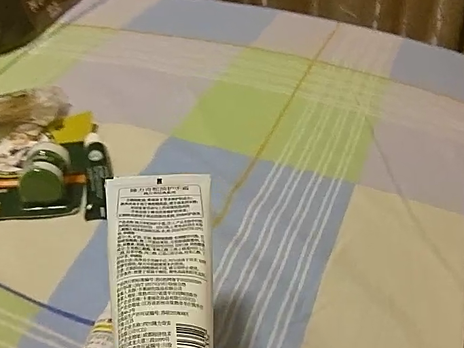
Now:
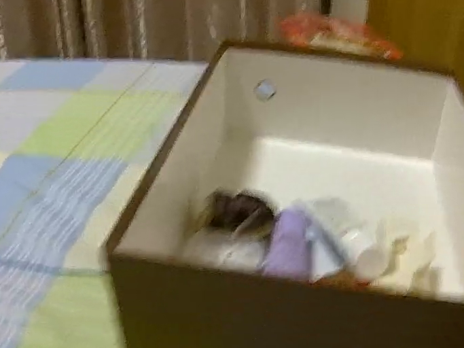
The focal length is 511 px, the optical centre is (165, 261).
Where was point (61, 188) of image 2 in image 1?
[262, 215]
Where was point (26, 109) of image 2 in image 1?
[177, 65]
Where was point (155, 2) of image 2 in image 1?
out of view
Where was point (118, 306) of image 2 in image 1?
out of view
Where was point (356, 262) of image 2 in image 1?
out of view
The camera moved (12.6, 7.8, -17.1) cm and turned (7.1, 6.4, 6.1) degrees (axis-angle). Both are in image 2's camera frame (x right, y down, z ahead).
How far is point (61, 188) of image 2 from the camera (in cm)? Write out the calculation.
Match in image 1: (262, 215)
Lens distortion: small
Corrected for the turn = (262, 215) rotated by (-7.1, -6.4, -6.1) degrees = (202, 272)
Shift in x = 202 - 61 = 141 px
Pixels from centre = 202 - 165 = 37 px
Depth = (focal length * move right - pixels from centre * move ahead) / shift = (511 * 12.6 - 37 * (-17.1)) / 141 = (6438.6 - (-632.7)) / 141 = 7071.3 / 141 = 50.2 cm
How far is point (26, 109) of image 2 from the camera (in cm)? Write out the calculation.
Match in image 1: (177, 65)
Lens distortion: too large to triangulate
Estimated depth ~ 63.4 cm
